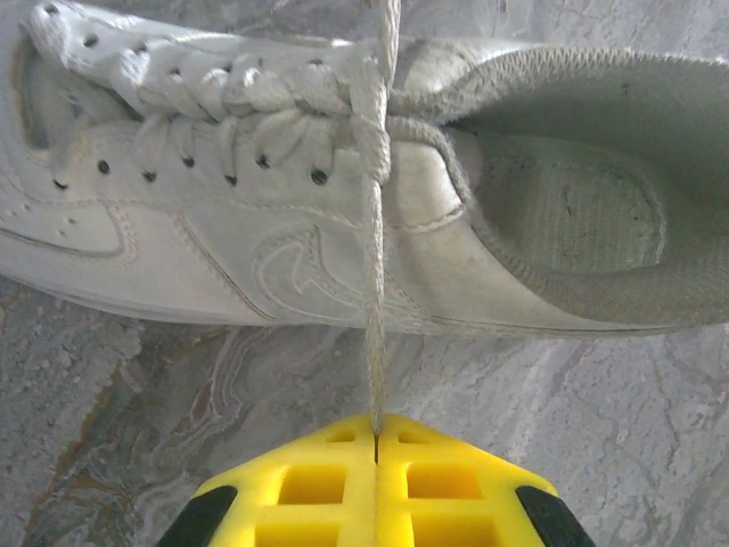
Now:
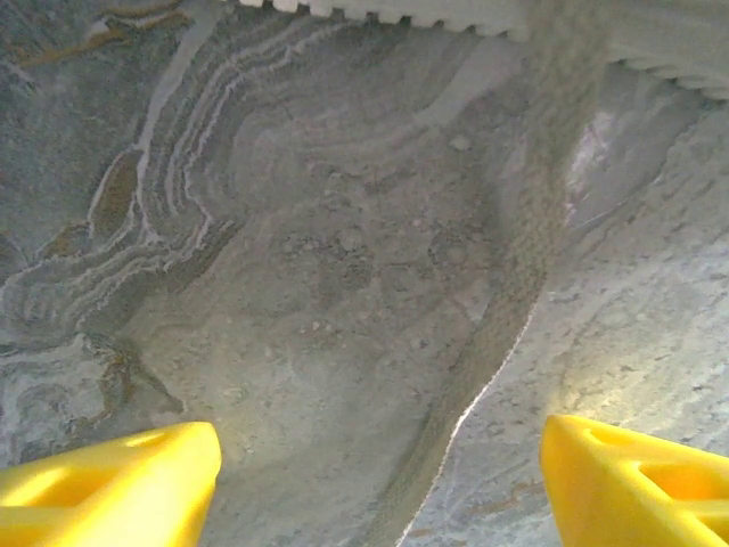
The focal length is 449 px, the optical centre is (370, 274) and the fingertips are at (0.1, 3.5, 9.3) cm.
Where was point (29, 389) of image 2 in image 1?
[157, 507]
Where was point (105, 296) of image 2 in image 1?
[196, 448]
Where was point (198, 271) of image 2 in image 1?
[237, 429]
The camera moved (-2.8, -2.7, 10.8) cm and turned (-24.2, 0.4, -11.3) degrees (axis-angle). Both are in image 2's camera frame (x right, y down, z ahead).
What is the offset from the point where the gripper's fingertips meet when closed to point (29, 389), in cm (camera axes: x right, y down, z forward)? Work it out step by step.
In image 1: (157, 507)
Lens distortion: small
With the camera's turn undone = (157, 507) rotated by (24.2, -0.4, 11.3) degrees = (154, 260)
Parallax in y = 260 - 389 = -129 px
Pixels from centre = 260 - 274 = -14 px
Depth = (focal length * move down - pixels from centre * move ahead) / parallax = (449 * (-2.7) - (-14) * 10.8) / (-129) = (-1212.3 - (-151.2)) / (-129) = -1061.1 / (-129) = 8.2 cm
Right of the camera = (x - centre x) * depth / focal length = (29 - 370) * 8.2 / 449 = -6.2 cm
Down from the camera = (y - centre y) * depth / focal length = (389 - 274) * 8.2 / 449 = 2.1 cm
From the fingertips = (right, down, depth) - fingertips = (-6.2, 2.1, 8.2) - (0.1, 3.5, 9.3) = (-6.3, -1.4, -1.1) cm
Would the fingertips close on that exact spot? no
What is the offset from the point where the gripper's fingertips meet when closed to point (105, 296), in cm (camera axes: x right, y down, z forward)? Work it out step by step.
In image 1: (196, 448)
Lens distortion: small
With the camera's turn undone = (196, 448) rotated by (24.2, -0.4, 11.3) degrees = (191, 216)
Parallax in x = 191 - 105 = 86 px
Pixels from centre = 191 - 370 = -179 px
Depth = (focal length * move right - pixels from centre * move ahead) / parallax = (449 * (-2.8) - (-179) * 10.8) / 86 = (-1257.2 - (-1933.2)) / 86 = 676 / 86 = 7.9 cm
Right of the camera = (x - centre x) * depth / focal length = (105 - 370) * 7.9 / 449 = -4.7 cm
Down from the camera = (y - centre y) * depth / focal length = (296 - 274) * 7.9 / 449 = 0.4 cm
From the fingertips = (right, down, depth) - fingertips = (-4.7, 0.4, 7.9) - (0.1, 3.5, 9.3) = (-4.8, -3.1, -1.4) cm
Would the fingertips close on that exact spot? no
